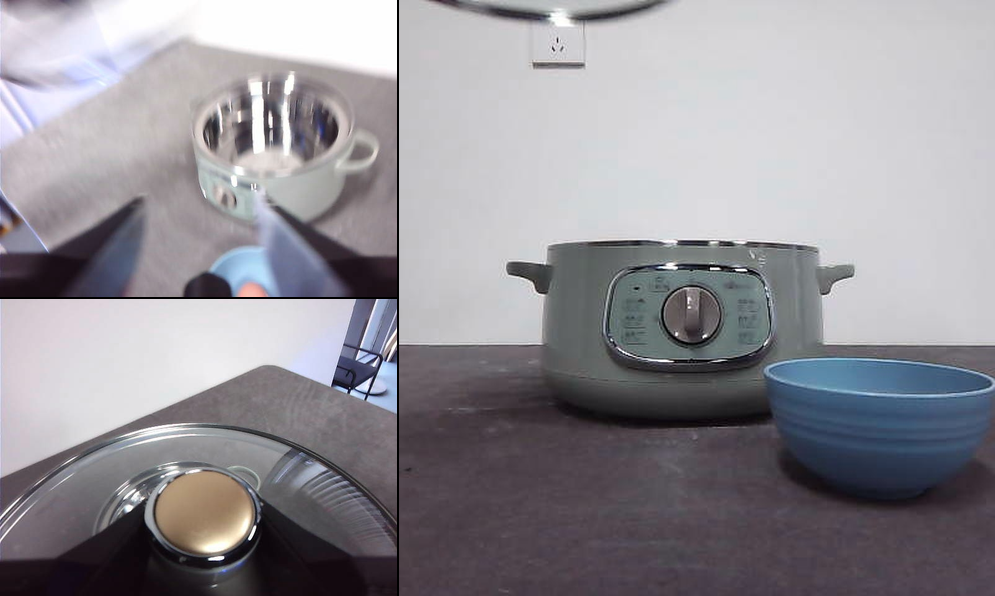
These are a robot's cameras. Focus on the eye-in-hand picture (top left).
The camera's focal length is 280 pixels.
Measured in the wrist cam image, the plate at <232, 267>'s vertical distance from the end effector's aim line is 21.1cm down.
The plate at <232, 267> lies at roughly 37.1cm from the camera.
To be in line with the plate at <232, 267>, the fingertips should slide 3.9cm to the right.
